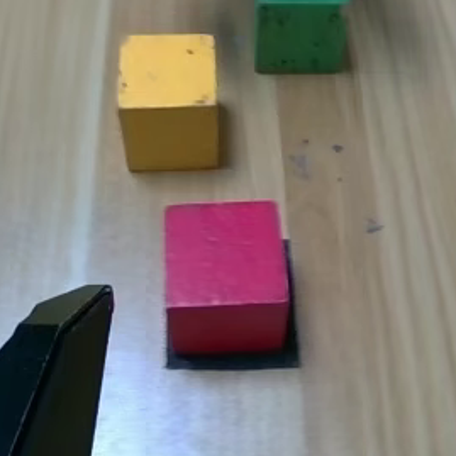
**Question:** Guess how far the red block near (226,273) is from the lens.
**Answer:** That's 21.9cm.

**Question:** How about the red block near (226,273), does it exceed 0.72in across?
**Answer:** Yes.

